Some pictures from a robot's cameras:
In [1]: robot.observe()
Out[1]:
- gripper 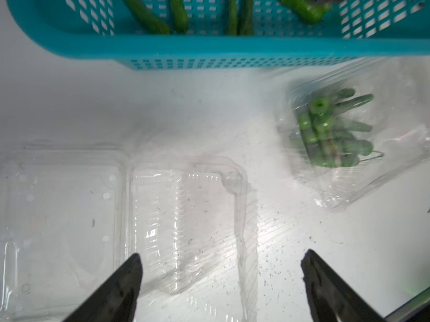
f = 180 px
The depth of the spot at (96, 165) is 20.5 centimetres.
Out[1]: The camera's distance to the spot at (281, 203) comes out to 24.5 centimetres.
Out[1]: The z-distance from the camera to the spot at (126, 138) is 21.0 centimetres.
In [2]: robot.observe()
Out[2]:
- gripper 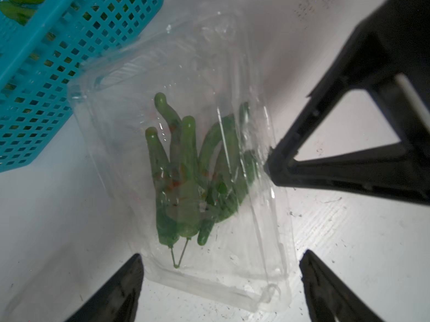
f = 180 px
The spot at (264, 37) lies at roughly 20.4 centimetres from the camera.
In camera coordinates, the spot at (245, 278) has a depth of 20.4 centimetres.
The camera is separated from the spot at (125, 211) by 22.6 centimetres.
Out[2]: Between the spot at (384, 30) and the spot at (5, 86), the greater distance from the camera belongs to the spot at (5, 86).
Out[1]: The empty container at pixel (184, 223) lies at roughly 22.3 centimetres from the camera.
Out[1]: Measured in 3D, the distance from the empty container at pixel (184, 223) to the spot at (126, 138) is 11.5 centimetres.
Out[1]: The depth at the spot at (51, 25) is 10.9 centimetres.
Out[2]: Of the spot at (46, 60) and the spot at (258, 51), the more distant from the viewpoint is the spot at (258, 51).
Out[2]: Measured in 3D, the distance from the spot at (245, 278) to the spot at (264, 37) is 25.3 centimetres.
